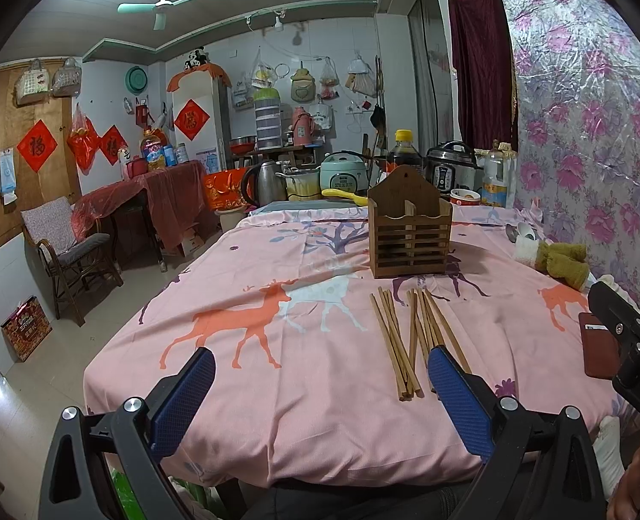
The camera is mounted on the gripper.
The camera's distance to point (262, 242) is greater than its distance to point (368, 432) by 46.9 cm.
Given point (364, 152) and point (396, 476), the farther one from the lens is point (364, 152).
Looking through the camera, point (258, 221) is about 84.5 cm away.
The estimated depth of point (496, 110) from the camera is 79.9 cm.
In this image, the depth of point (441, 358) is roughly 9.7 cm.
